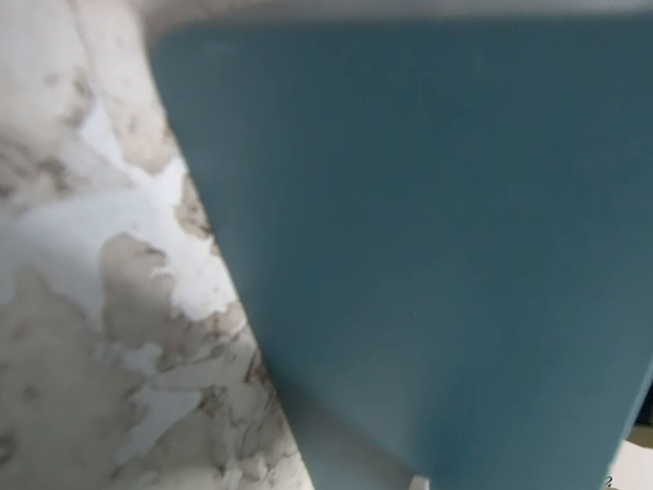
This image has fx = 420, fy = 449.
(1) What's the distance from my viewpoint to the spot at (118, 468)?
Solution: Looks like 6.5 cm.
(2) What's the distance from my viewpoint to the spot at (575, 151)?
Solution: Looks like 4.2 cm.
(3) What's the distance from my viewpoint to the spot at (274, 286)?
Solution: Looks like 7.6 cm.
(4) What's the distance from my viewpoint to the spot at (245, 168)?
Solution: Looks like 6.5 cm.
(5) What's the distance from my viewpoint to the spot at (185, 314)?
Solution: Looks like 7.4 cm.
